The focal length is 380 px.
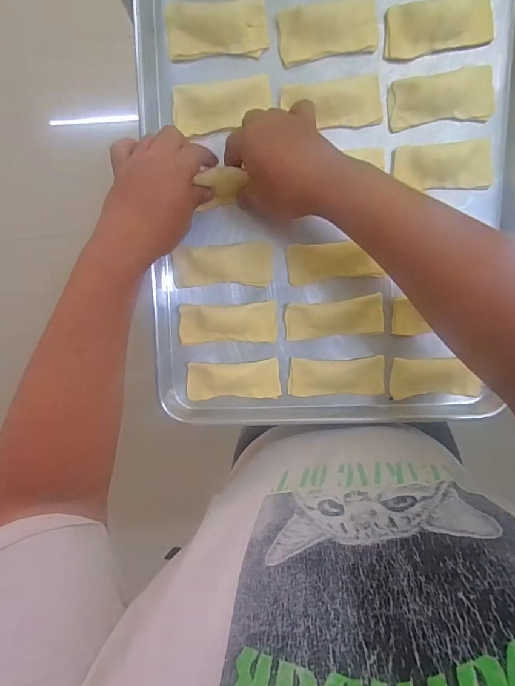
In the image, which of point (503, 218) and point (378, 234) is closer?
point (378, 234)

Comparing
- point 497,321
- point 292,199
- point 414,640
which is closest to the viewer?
point 414,640

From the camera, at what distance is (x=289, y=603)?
0.227 meters

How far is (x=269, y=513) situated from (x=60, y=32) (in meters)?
2.605

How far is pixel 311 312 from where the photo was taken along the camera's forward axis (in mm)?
436

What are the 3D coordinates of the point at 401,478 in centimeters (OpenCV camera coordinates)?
(12.6, 11.9, 33.1)

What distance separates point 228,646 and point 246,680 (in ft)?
0.072

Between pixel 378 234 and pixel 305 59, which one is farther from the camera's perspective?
pixel 305 59

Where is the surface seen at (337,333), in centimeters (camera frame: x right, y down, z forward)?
(9.3, -1.0, 44.4)

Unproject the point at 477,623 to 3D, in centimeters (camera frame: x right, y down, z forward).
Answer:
(11.0, 14.1, 19.0)

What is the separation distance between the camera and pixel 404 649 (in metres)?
0.195

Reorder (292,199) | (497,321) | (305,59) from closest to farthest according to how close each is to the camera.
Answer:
(497,321) < (292,199) < (305,59)

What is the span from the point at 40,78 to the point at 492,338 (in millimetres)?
2565

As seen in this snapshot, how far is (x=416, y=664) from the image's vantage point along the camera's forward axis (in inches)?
7.36

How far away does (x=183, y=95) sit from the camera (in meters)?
0.401

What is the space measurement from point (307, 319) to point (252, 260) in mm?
92

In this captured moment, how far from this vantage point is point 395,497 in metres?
0.307

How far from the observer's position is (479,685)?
0.552ft

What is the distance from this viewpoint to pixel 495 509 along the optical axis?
26.3 cm

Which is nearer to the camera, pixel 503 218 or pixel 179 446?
pixel 503 218

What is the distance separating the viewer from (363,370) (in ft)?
1.439

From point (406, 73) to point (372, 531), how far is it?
1.490 feet

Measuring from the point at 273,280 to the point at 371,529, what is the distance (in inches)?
10.64
